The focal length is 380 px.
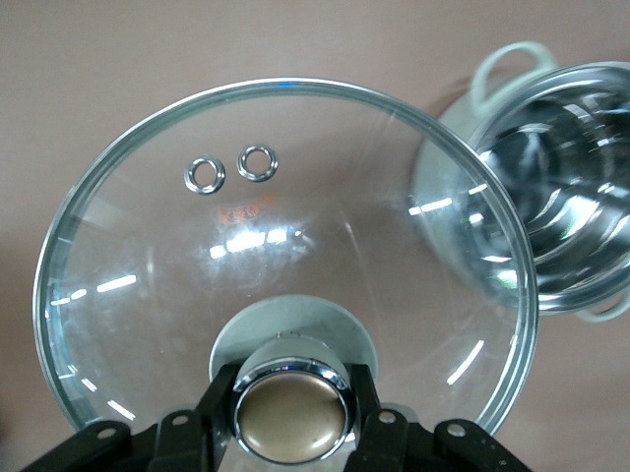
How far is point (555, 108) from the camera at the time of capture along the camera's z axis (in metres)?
0.395

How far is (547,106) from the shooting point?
1.284 ft

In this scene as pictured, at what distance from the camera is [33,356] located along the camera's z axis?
0.521 metres

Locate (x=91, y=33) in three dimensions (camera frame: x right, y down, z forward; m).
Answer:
(-0.243, -0.221, 0.404)

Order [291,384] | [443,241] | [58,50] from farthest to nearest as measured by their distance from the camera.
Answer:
[58,50]
[443,241]
[291,384]

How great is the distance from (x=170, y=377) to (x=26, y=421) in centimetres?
53.2

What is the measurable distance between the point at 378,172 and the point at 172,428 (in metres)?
0.335

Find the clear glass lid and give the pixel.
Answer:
(285,266)

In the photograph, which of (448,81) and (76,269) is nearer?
(76,269)

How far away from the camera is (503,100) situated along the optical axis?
0.325 m

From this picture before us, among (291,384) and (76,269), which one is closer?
(291,384)

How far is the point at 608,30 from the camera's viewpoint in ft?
1.406

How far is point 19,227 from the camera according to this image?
1.530 feet

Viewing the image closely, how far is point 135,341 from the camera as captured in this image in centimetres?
20.1

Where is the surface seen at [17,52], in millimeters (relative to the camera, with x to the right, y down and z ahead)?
(-322, -201, 406)

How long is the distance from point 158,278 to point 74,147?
0.336 meters

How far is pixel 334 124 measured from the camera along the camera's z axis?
0.401m

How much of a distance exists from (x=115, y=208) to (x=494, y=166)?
40.9 centimetres
